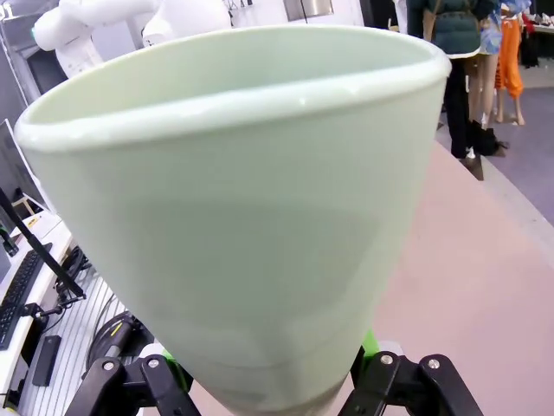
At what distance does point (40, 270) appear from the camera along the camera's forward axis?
0.785 meters

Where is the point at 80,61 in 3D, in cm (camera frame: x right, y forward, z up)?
(-51.6, 63.0, 41.2)

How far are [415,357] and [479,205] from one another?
0.982ft

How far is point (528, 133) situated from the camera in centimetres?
198.3

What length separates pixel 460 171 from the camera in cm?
54.3

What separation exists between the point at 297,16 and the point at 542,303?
3.783 meters

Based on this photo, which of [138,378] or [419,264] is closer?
[138,378]

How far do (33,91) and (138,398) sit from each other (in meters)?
4.592

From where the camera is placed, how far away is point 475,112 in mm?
1879

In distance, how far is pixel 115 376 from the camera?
80mm

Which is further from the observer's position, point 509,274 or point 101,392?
point 509,274

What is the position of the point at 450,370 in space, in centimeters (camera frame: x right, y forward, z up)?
(5.3, 7.9, -4.7)

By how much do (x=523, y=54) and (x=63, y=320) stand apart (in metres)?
5.342

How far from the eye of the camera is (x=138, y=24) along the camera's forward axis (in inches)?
116.29

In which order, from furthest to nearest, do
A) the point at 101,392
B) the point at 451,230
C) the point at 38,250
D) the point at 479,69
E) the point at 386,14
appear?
the point at 386,14, the point at 479,69, the point at 38,250, the point at 451,230, the point at 101,392

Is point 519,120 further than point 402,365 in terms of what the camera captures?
Yes

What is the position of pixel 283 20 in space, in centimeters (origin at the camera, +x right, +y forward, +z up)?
(5.6, 317.0, 232.6)

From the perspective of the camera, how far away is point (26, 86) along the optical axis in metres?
2.744

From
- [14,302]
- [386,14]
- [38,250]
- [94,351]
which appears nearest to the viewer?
[38,250]

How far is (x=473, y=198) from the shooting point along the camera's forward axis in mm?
479

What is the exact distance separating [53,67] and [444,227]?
195.38 inches

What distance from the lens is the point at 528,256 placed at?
356 mm

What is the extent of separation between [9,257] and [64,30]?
35.60 inches
